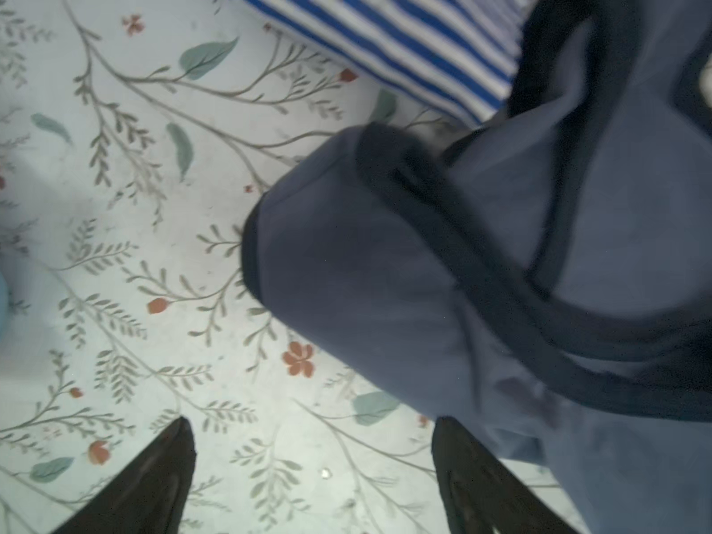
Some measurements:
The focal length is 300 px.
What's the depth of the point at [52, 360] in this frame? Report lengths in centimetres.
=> 13.7 cm.
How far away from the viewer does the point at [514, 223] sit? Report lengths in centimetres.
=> 17.1 cm.
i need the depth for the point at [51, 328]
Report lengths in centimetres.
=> 13.7 cm.
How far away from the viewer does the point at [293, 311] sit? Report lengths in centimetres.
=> 14.3 cm.
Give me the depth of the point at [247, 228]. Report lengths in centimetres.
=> 14.2 cm.
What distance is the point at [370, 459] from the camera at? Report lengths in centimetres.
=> 16.6 cm.
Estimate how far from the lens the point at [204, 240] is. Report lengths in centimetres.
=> 14.7 cm.
